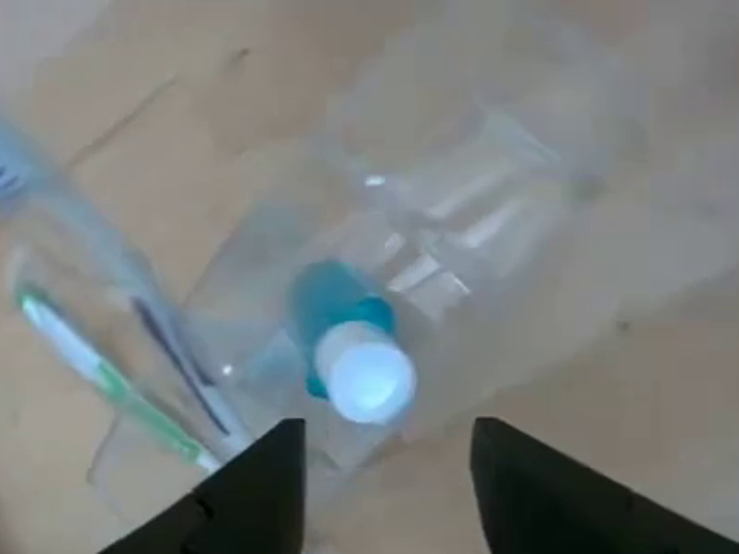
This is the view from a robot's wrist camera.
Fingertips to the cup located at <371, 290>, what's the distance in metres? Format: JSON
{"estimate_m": 0.134}
